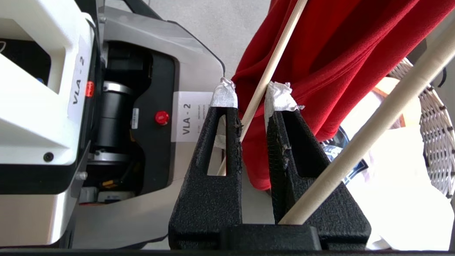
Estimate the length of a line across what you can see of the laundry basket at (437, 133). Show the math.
Real size ≈ 19.4 cm
Edge pixels: (432, 87), (446, 196)
Size in the image = √((446 - 432)² + (196 - 87)²) = 110 px
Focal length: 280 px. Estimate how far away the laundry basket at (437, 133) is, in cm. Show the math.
Depth = focal length × real size / size in the image = 280 × 19.4 / 110 = 49.4 cm
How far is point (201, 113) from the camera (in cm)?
56.8
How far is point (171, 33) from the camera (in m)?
0.62
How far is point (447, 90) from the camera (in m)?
0.77
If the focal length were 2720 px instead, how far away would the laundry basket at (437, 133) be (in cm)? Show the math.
Depth = focal length × real size / size in the image = 2720 × 19.4 / 110 = 479.7 cm
